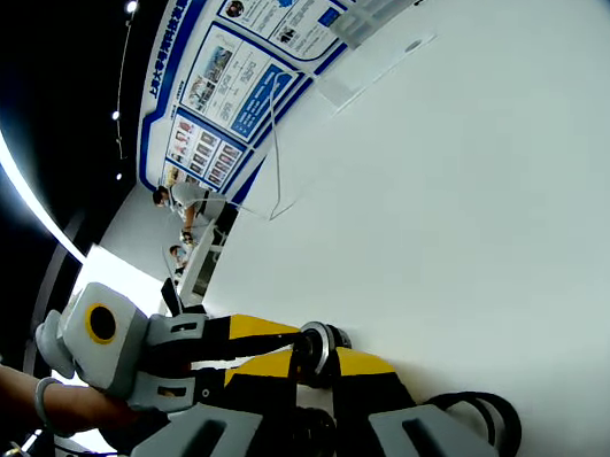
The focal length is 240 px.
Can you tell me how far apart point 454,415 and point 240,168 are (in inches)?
131.77

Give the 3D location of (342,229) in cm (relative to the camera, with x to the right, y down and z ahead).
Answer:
(3.3, 0.0, 20.9)

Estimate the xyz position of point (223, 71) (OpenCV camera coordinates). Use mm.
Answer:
(-831, -1577, 1982)

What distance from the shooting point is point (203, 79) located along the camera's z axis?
208.7 cm

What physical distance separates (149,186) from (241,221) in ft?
14.745

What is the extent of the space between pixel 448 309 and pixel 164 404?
6.84 inches

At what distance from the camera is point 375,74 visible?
0.369 metres

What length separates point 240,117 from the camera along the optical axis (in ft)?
8.059

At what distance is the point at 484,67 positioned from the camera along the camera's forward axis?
0.136m

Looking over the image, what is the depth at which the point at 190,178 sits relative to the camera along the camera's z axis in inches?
139.93

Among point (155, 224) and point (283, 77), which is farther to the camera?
point (155, 224)

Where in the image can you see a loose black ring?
(486, 413)

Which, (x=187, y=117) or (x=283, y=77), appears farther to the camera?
(x=187, y=117)

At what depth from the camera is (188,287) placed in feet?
5.756

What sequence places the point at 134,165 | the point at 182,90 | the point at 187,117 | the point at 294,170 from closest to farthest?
the point at 294,170 → the point at 182,90 → the point at 187,117 → the point at 134,165

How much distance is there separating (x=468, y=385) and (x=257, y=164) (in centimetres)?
317.5

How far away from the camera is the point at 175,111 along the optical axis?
250.5cm

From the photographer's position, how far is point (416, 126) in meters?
0.188
